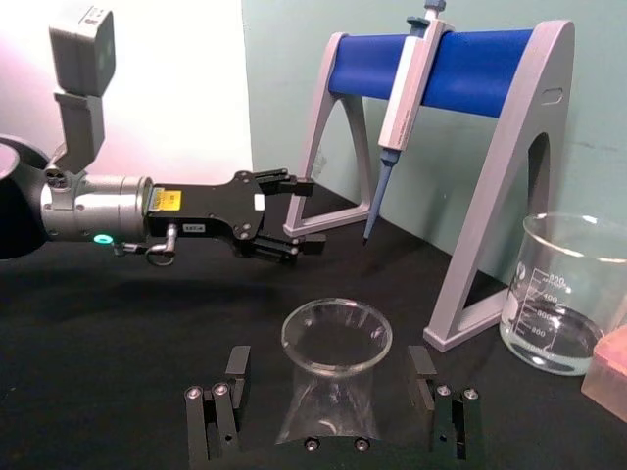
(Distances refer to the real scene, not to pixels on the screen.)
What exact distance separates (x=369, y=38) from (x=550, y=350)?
36.6 cm

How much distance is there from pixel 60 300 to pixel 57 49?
0.983 ft

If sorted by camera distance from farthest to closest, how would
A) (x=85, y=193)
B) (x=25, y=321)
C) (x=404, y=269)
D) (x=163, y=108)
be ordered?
1. (x=163, y=108)
2. (x=404, y=269)
3. (x=25, y=321)
4. (x=85, y=193)

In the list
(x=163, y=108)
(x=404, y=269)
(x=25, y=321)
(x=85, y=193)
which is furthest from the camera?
(x=163, y=108)

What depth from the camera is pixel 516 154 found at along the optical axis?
0.297 metres

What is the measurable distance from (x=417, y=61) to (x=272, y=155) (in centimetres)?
62.7

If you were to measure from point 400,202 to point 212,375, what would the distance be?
386 millimetres

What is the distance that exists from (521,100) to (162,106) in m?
0.845

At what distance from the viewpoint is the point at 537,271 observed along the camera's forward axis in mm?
309

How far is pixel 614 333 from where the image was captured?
296 millimetres

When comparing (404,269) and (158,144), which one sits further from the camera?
(158,144)

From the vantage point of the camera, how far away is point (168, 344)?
1.162 ft

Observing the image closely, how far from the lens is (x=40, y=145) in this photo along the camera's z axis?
2.786ft

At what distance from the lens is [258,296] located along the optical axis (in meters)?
0.425

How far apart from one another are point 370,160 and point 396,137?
25.9cm

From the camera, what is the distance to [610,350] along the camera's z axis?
28.6cm

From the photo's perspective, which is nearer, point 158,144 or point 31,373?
point 31,373

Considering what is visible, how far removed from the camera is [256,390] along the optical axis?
1.006 feet

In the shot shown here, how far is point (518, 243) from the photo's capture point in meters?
0.437

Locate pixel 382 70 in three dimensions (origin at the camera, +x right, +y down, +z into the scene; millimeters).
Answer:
(77, -179, 417)

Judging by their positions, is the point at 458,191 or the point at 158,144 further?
the point at 158,144

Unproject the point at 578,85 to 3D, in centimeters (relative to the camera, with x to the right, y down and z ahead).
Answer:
(24.4, -13.7, 34.8)

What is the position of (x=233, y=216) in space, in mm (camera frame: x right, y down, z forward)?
(-64, -15, 321)
